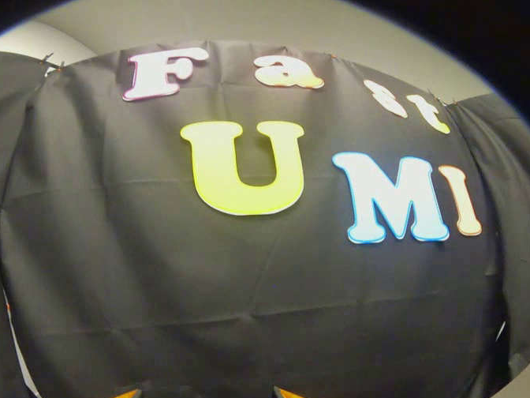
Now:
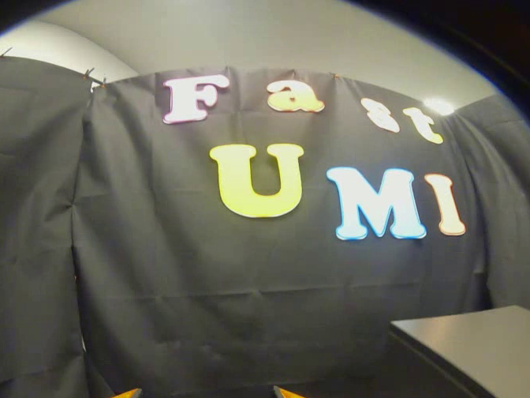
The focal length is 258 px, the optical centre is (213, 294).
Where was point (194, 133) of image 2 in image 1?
[161, 110]
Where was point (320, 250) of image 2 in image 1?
[328, 258]
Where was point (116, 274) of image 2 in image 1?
[58, 300]
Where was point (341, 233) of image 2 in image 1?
[353, 235]
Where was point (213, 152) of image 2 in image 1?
[186, 131]
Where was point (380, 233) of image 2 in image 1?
[400, 234]
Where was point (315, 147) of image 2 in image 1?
[316, 128]
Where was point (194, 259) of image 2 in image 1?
[160, 275]
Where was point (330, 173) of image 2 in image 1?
[336, 159]
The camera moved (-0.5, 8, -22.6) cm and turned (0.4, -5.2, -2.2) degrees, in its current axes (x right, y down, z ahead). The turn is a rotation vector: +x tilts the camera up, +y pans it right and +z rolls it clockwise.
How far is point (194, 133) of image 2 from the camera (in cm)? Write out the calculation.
Match in image 1: (161, 110)
Lens distortion: too large to triangulate
Depth by eye ≈ 78.1 cm
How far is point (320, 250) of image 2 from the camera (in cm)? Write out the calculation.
Match in image 1: (328, 258)
Lens distortion: too large to triangulate
Depth by eye ≈ 81.5 cm
